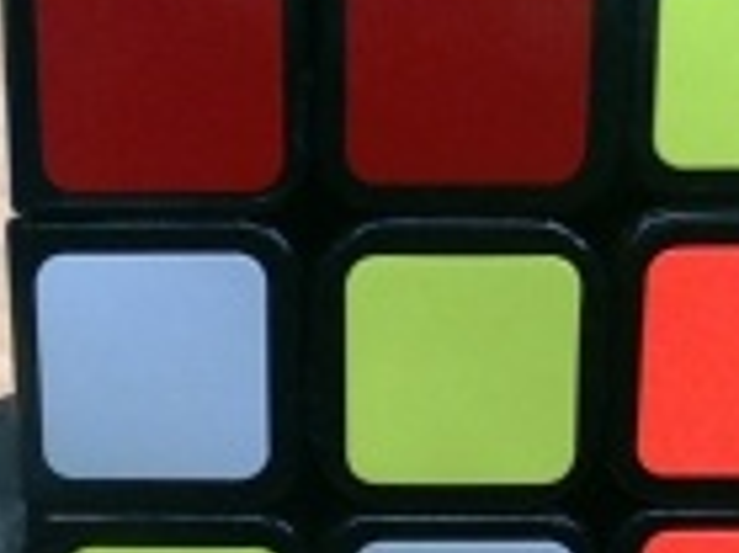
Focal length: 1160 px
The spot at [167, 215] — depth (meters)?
0.075 m.
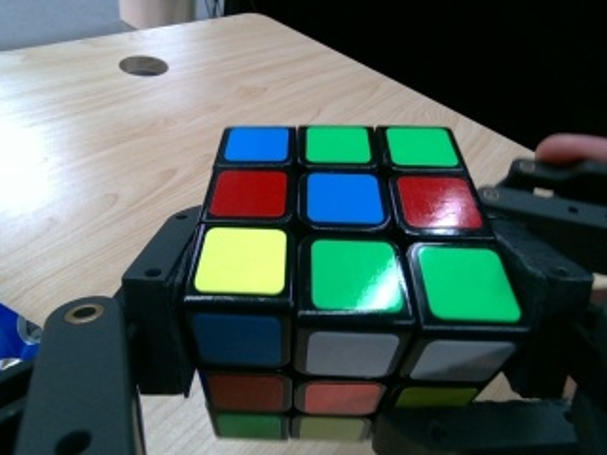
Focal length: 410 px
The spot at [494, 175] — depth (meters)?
0.402 m.
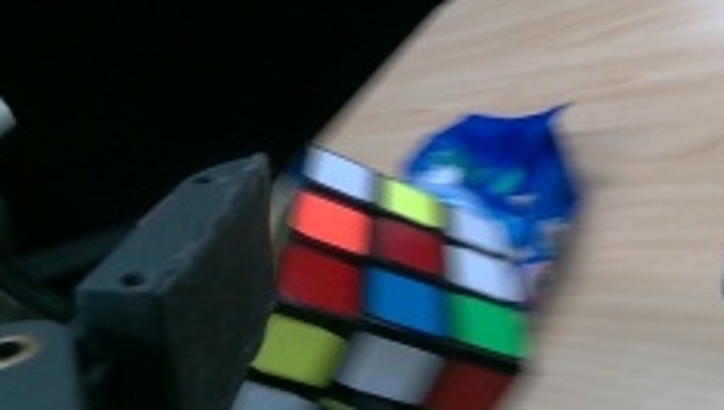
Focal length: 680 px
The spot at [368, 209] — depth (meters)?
0.155 m.
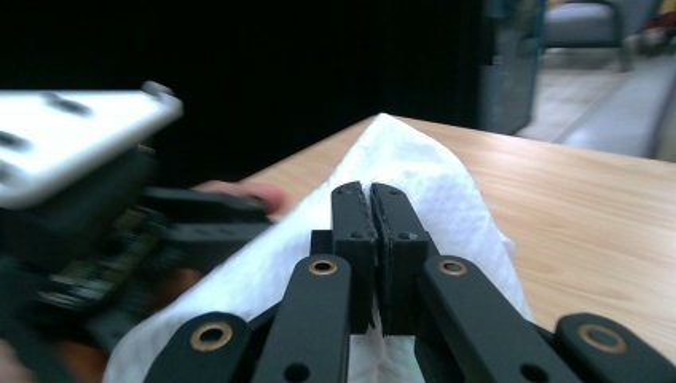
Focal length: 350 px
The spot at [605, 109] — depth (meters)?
2.077 m.
